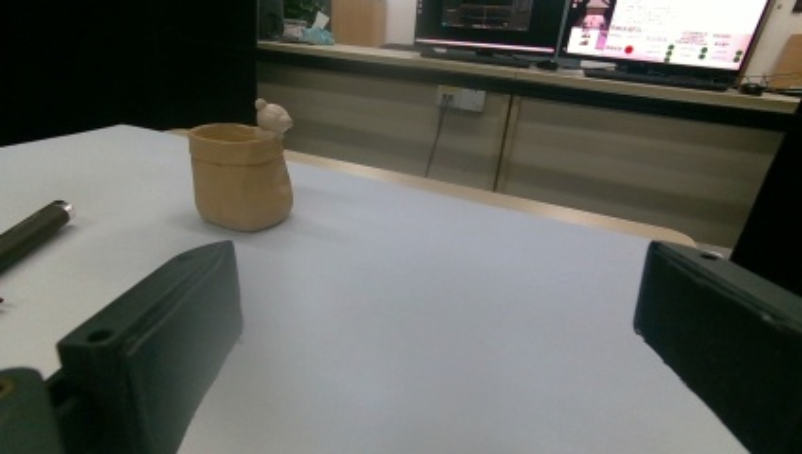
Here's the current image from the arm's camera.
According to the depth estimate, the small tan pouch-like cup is 12.9 inches from the camera.
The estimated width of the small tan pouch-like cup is 3.0 inches.
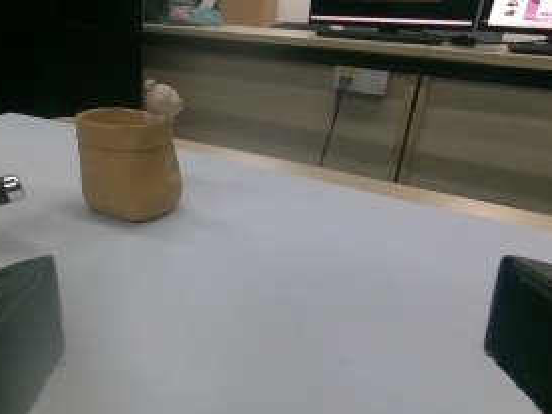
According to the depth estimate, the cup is 12.9 inches from the camera.
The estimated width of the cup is 3.0 inches.
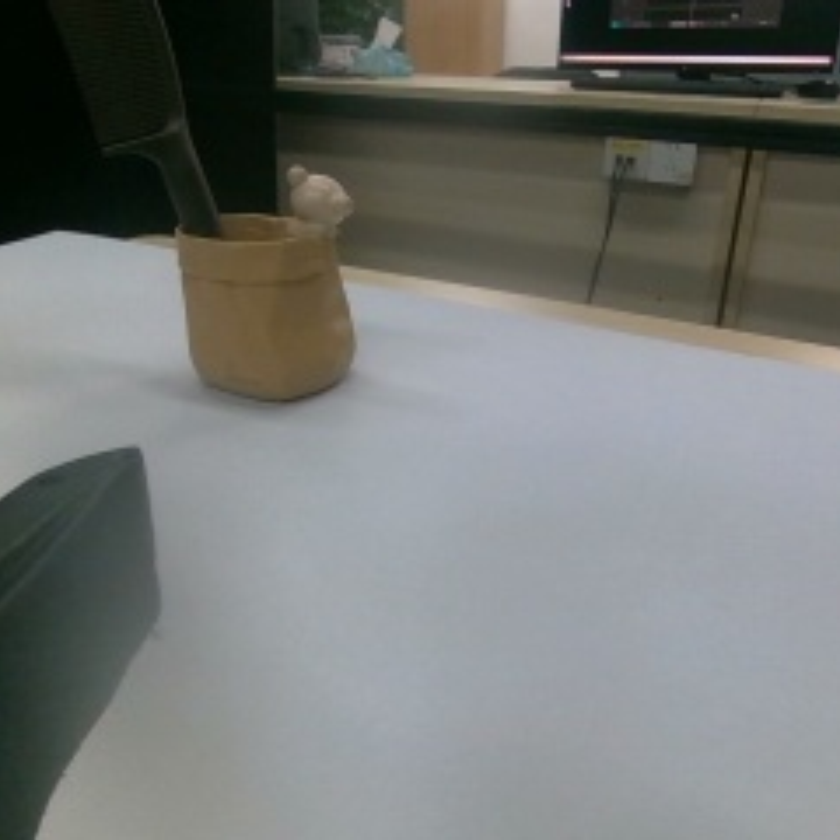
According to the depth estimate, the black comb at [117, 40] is 12.1 inches from the camera.
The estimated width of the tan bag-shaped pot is 3.0 inches.
